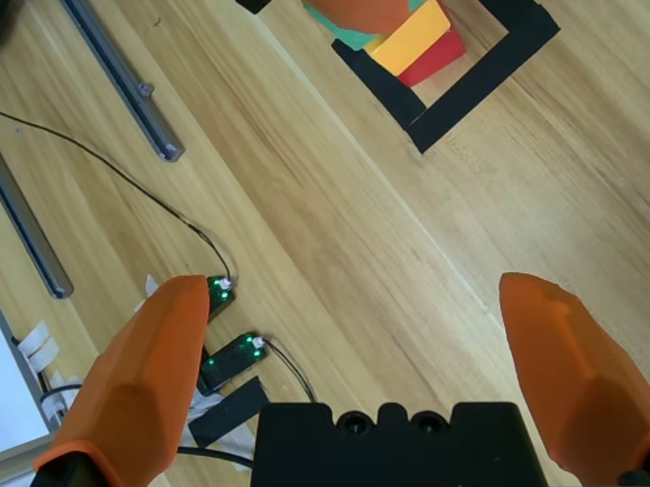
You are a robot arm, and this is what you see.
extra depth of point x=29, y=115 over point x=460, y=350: 198 mm
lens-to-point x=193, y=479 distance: 424 mm
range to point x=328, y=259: 357 mm
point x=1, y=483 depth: 354 mm
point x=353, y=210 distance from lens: 347 mm
